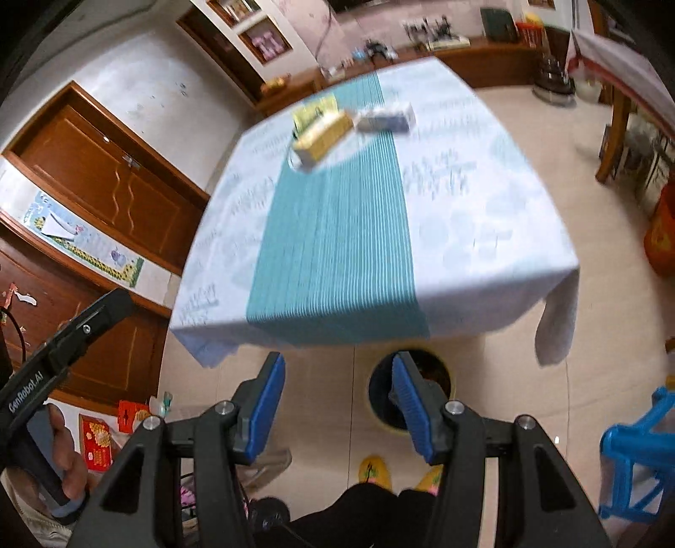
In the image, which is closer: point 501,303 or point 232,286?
point 501,303

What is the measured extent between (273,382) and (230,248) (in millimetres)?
387

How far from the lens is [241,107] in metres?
2.611

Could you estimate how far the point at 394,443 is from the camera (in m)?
0.745

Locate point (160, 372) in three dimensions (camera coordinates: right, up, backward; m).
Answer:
(-1.342, -0.617, -1.544)

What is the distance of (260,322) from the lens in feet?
1.096

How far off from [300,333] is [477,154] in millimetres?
346

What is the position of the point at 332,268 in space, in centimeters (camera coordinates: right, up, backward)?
(-0.7, 2.6, -30.5)

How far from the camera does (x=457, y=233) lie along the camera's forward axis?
0.815ft

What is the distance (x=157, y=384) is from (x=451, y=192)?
2.139m

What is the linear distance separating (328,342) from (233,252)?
0.222 metres

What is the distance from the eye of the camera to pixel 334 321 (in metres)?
0.304

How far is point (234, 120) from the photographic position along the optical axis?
252.5 cm

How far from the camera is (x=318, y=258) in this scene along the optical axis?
0.321 m

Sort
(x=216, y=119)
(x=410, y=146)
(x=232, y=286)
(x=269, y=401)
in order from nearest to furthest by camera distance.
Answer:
(x=269, y=401) → (x=410, y=146) → (x=232, y=286) → (x=216, y=119)

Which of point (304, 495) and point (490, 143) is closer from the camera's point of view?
point (490, 143)

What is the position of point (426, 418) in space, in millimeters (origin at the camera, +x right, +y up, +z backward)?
(28, -41, -72)

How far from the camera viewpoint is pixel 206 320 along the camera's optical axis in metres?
0.381

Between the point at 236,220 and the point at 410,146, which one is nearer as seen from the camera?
the point at 410,146

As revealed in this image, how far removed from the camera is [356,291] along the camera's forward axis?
0.278m

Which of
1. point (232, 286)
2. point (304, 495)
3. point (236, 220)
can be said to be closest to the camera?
point (232, 286)

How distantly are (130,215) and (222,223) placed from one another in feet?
6.153

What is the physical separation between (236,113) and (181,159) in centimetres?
119.6
